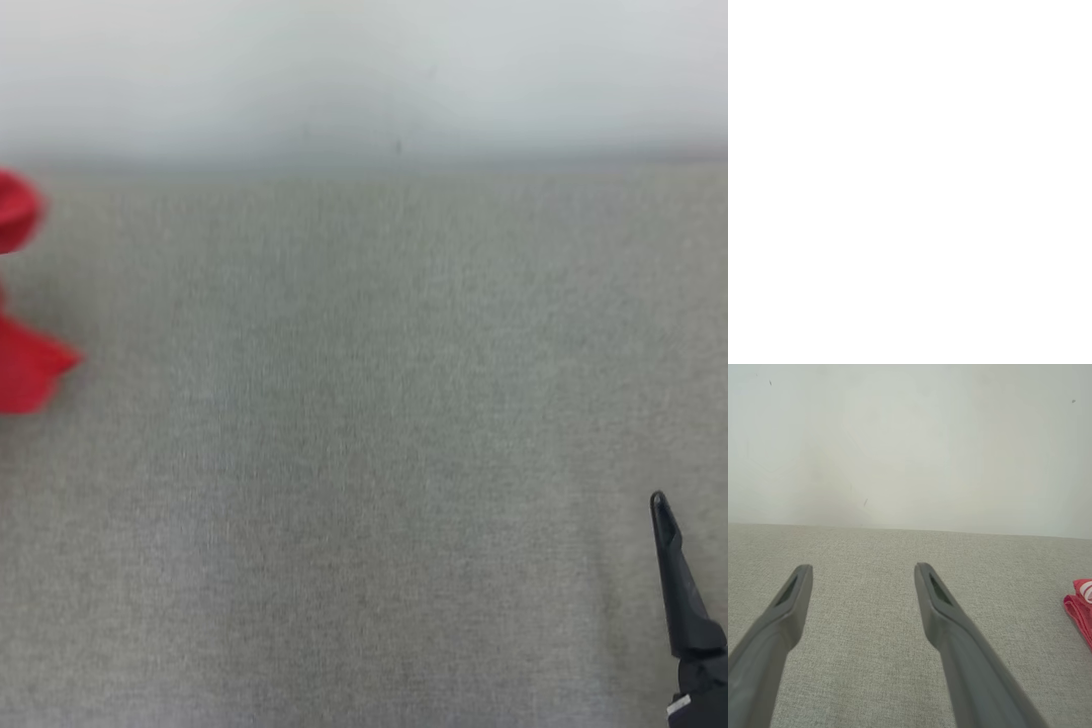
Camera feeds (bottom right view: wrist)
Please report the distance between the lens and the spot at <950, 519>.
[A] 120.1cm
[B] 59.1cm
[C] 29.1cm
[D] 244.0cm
[B]
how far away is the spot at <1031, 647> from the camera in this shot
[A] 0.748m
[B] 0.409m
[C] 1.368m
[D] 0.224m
[D]
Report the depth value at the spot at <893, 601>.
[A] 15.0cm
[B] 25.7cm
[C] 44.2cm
[B]
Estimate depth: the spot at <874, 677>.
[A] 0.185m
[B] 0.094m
[A]
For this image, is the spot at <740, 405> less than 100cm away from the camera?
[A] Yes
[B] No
[A]
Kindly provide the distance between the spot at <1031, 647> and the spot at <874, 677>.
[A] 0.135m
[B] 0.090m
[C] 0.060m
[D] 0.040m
[A]
